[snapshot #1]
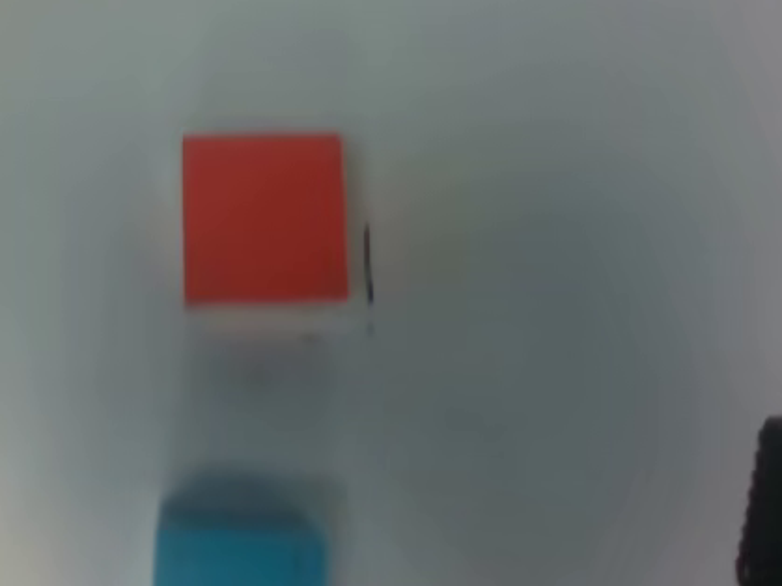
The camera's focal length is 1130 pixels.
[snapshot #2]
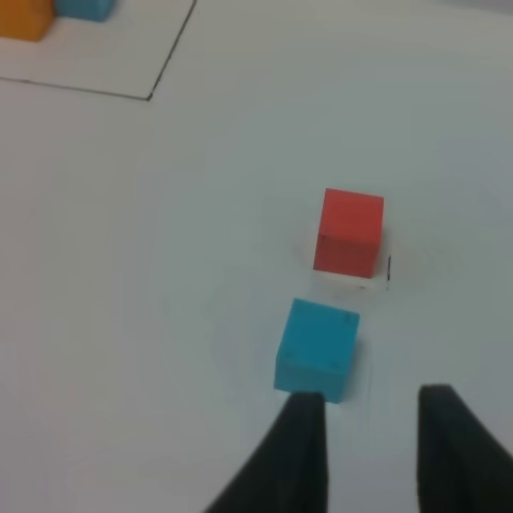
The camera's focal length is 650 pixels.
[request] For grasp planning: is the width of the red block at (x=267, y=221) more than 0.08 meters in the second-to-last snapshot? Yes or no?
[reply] No.
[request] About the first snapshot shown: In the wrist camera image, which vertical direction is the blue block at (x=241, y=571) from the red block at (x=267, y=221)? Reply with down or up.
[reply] Down.
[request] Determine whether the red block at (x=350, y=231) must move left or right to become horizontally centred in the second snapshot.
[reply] Left.
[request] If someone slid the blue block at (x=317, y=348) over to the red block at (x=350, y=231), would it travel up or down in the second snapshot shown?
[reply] Up.
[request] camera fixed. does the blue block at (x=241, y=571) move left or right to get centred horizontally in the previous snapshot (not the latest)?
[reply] Right.
